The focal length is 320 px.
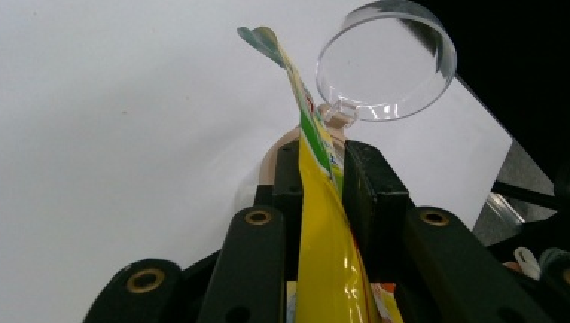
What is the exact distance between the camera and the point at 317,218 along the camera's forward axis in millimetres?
84

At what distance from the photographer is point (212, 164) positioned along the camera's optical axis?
0.930 ft

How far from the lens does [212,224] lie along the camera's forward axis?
26.8 centimetres

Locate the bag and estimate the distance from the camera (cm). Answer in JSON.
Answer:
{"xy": [328, 238], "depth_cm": 8.1}

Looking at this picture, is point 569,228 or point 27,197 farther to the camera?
point 569,228

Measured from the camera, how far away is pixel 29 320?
20.7 centimetres

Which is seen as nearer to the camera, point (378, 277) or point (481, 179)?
point (378, 277)

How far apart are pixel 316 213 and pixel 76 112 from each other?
0.250 meters

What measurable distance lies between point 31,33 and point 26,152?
0.103 m

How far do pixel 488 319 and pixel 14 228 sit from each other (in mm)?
275

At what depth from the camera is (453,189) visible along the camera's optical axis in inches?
14.76

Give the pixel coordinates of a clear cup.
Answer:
(386,61)

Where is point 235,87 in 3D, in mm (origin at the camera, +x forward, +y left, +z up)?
(316, 48, 73)

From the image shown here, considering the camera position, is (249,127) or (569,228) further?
(569,228)

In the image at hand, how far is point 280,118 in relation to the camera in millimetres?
324

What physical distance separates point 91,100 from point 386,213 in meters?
0.268

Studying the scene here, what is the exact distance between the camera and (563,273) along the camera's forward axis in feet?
0.198

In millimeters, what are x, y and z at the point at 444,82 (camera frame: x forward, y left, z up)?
(186, -93, 46)

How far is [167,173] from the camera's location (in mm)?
267
